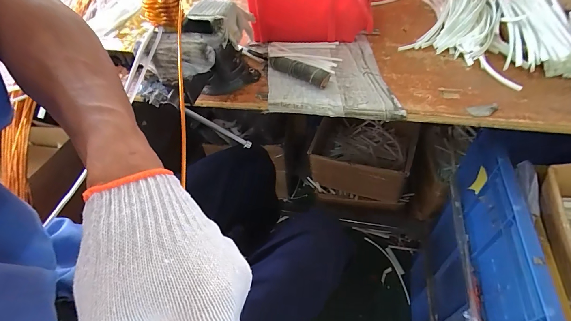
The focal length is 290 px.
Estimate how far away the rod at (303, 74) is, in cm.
49.8
